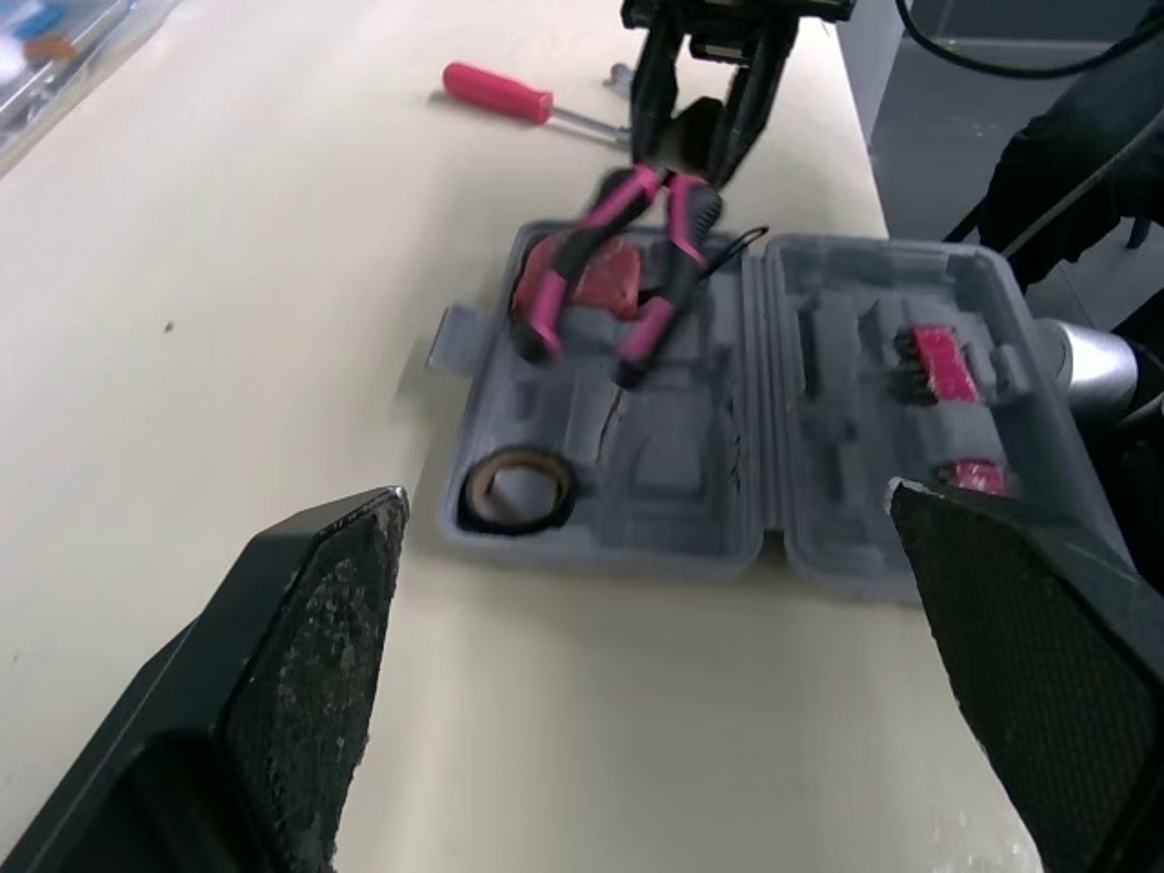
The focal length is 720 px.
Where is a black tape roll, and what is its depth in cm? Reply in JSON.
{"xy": [531, 459], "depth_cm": 26.9}
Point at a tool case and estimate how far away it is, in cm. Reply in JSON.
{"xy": [777, 417], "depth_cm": 28.4}
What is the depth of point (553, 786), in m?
0.21
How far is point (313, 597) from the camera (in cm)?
6.9
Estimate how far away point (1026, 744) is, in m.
0.07
